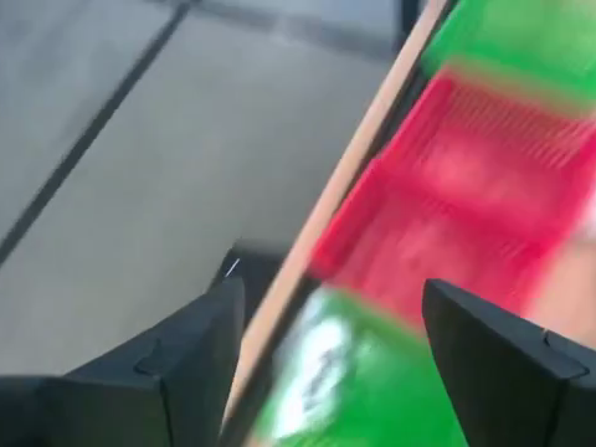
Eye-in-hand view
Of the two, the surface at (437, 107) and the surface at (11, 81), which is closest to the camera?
The surface at (437, 107).
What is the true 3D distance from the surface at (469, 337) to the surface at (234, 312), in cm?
5.0 centimetres.
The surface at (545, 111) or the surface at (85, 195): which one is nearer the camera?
The surface at (545, 111).
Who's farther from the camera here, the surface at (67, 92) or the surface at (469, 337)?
The surface at (67, 92).
